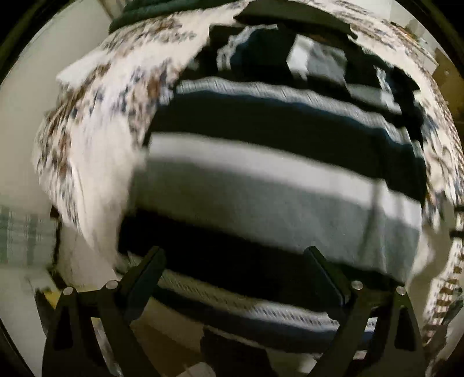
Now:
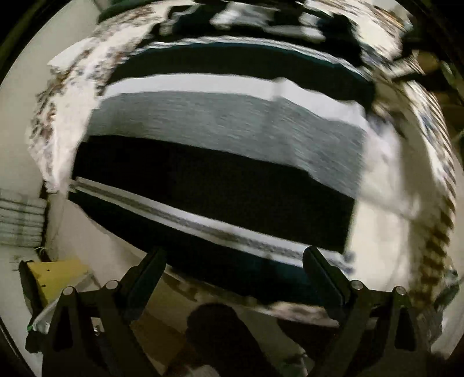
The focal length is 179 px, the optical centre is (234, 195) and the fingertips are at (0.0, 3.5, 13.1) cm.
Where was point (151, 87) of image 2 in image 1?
[222, 159]
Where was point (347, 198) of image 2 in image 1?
[401, 280]
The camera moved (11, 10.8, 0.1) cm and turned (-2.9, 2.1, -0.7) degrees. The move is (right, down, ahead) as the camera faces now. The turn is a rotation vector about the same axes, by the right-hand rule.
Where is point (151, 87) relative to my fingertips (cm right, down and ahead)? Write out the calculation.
Match in image 1: (222, 159)
Lens distortion: too large to triangulate
Depth ≈ 20.7 cm
Right of the camera ≈ -12.3 cm
Down from the camera ≈ -15.8 cm
From the fingertips = (right, down, depth) - fingertips = (-12.3, -15.8, 20.7) - (0.0, 3.5, 13.1) = (-12.3, -19.3, 7.6) cm
Between the fingers? no
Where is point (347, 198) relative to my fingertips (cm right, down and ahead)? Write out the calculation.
Match in image 1: (401, 280)
Lens distortion: too large to triangulate
Depth ≈ 15.1 cm
Right of the camera ≈ 11.2 cm
Down from the camera ≈ 0.3 cm
From the fingertips = (right, down, depth) - fingertips = (11.2, 0.3, 15.1) - (0.0, 3.5, 13.1) = (11.2, -3.2, 2.0) cm
Between the fingers? no
